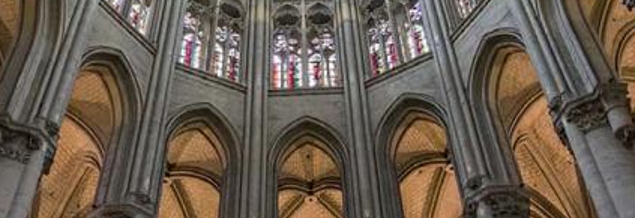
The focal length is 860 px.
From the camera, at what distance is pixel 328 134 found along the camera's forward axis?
654 inches

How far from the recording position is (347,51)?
17.7m

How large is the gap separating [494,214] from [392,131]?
147 inches

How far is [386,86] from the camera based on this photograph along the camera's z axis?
17029 millimetres

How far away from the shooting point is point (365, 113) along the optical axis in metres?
16.5

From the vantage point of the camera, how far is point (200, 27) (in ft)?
59.7

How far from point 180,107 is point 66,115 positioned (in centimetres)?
223

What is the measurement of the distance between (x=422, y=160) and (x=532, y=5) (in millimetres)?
4799

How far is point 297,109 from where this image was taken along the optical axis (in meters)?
17.0

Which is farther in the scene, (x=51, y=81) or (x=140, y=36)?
(x=140, y=36)

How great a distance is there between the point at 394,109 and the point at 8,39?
280 inches

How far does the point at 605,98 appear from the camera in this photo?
480 inches

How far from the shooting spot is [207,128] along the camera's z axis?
16.4 meters

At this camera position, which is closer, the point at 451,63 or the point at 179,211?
the point at 451,63

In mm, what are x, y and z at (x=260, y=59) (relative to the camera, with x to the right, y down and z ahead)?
(-1188, -1015, 17718)

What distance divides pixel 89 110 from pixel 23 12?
288 cm

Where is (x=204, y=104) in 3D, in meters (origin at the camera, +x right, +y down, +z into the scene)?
(-2.16, -0.08, 16.34)

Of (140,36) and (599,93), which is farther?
(140,36)

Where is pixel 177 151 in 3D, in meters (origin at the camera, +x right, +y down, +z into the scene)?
(-2.90, 0.87, 17.64)

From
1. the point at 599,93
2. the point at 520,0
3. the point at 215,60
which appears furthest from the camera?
the point at 215,60

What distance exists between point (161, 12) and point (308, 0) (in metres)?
3.69

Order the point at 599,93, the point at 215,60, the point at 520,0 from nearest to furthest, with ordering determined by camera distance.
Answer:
1. the point at 599,93
2. the point at 520,0
3. the point at 215,60

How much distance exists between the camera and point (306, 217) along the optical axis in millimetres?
20241
